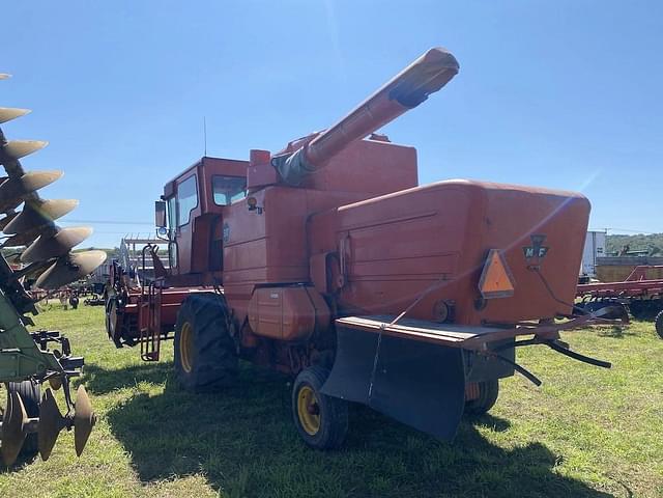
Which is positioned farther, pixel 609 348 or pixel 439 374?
pixel 609 348

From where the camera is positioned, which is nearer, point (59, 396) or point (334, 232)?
point (334, 232)

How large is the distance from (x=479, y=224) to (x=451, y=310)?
2.06 feet

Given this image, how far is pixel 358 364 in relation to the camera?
3939 mm

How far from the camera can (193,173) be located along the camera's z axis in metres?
6.84

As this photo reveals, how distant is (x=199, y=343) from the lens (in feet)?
19.7

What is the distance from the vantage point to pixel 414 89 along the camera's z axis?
145 inches

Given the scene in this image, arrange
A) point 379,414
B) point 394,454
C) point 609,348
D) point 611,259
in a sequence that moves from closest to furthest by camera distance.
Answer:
point 394,454 → point 379,414 → point 609,348 → point 611,259

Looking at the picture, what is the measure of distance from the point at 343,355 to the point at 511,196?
5.58 ft

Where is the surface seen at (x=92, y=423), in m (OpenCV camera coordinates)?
(-1.61, 1.17, 3.59)

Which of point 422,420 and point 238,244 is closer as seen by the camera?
point 422,420

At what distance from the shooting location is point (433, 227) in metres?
3.84

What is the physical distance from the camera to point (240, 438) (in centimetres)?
480

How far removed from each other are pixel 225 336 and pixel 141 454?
1815mm

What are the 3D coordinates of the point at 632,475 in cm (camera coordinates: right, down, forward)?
(220, 166, 391)

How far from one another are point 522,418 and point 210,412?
3170mm

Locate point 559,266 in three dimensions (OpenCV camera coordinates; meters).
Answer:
(1.75, 0.13, 4.10)

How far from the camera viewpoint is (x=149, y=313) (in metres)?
7.12

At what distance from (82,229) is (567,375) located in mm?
6027

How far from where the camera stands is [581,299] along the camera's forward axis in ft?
43.1

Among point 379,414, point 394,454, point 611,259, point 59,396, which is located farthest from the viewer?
point 611,259

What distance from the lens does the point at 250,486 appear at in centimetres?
380

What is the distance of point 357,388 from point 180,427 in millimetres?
2192
